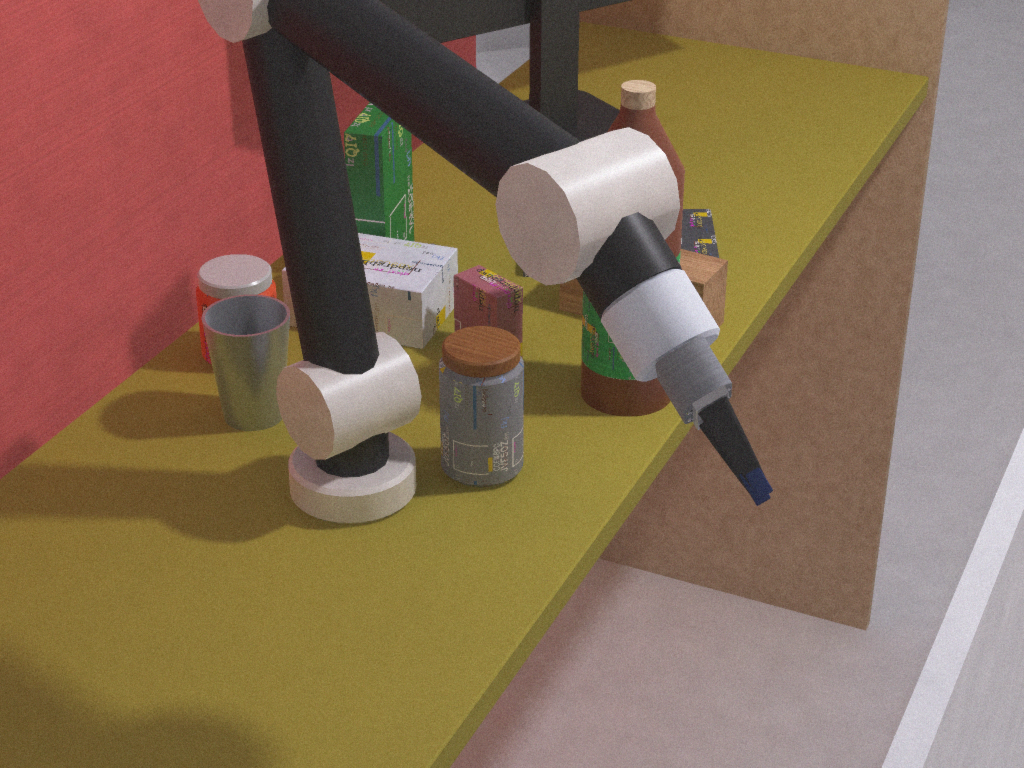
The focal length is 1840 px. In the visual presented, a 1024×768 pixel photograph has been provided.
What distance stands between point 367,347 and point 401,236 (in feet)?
1.490

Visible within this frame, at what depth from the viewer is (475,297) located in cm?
178.3

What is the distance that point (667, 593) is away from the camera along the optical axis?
9.925 ft

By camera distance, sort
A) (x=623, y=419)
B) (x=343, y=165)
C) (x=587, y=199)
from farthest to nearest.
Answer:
(x=623, y=419)
(x=343, y=165)
(x=587, y=199)

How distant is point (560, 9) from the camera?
7.192 ft

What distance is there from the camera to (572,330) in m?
1.867

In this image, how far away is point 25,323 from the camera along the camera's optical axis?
1.900m

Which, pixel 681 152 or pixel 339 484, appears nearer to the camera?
pixel 339 484

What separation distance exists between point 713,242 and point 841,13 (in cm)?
62.3

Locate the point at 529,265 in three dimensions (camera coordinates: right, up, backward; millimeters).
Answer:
(12, 79, -1235)

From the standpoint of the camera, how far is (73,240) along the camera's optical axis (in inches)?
76.55

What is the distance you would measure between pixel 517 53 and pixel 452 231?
3.178 m

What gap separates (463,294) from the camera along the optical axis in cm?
179.6

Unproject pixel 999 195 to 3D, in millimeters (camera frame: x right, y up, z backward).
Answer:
(1151, 445, -4351)

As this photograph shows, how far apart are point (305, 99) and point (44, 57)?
502mm

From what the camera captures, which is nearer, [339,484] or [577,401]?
[339,484]

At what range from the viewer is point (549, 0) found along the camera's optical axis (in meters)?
2.177
